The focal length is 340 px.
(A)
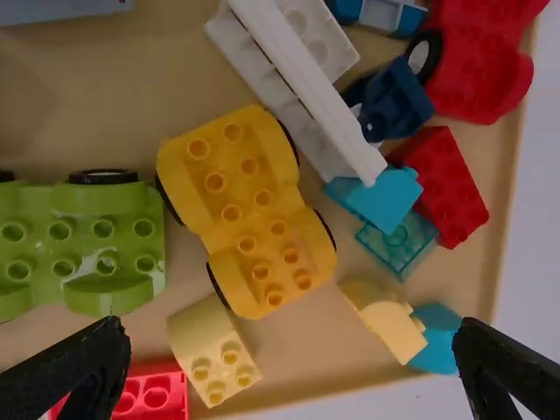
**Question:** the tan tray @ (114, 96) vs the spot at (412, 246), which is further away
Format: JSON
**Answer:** {"estimate": "spot at (412, 246)"}

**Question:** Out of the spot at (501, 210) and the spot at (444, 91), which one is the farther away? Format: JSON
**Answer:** {"estimate": "spot at (501, 210)"}

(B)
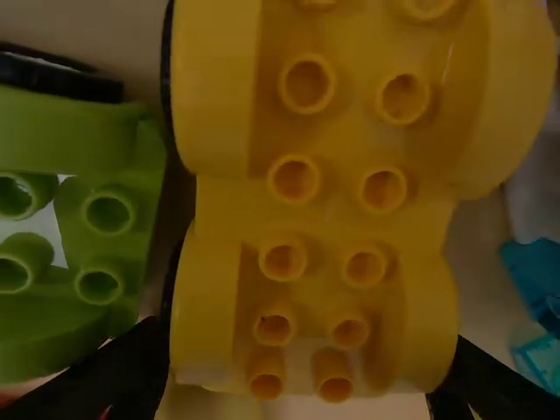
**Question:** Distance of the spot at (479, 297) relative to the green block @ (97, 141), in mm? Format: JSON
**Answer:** {"estimate_mm": 109}

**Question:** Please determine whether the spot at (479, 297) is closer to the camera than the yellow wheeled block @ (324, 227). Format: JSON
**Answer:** {"estimate": false}

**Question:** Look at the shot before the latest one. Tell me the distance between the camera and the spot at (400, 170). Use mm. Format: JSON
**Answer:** {"estimate_mm": 163}

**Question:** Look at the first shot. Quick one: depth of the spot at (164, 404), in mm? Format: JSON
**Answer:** {"estimate_mm": 177}

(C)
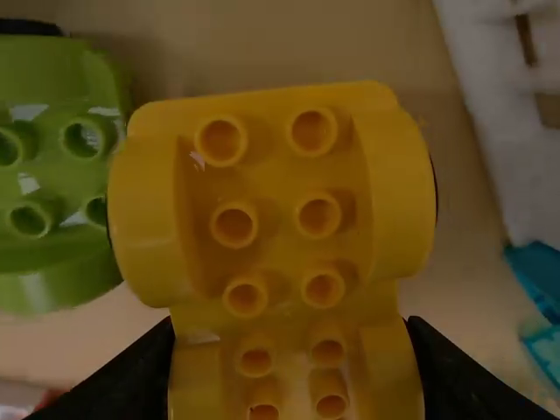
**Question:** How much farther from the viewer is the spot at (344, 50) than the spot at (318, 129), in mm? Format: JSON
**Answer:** {"estimate_mm": 22}

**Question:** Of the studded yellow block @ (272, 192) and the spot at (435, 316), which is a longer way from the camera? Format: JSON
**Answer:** {"estimate": "spot at (435, 316)"}

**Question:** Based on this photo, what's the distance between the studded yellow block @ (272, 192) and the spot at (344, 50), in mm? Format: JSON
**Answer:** {"estimate_mm": 45}

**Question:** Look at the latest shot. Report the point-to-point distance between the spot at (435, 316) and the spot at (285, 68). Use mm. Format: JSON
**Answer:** {"estimate_mm": 95}

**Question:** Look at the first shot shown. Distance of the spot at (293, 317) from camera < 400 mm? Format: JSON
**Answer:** {"estimate": true}

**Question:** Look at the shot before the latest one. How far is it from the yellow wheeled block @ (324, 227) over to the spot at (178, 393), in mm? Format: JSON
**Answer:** {"estimate_mm": 68}

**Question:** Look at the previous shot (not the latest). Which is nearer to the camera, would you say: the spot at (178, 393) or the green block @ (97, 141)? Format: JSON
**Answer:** {"estimate": "green block @ (97, 141)"}

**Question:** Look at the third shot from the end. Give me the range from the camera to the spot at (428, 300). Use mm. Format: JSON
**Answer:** {"estimate_mm": 225}

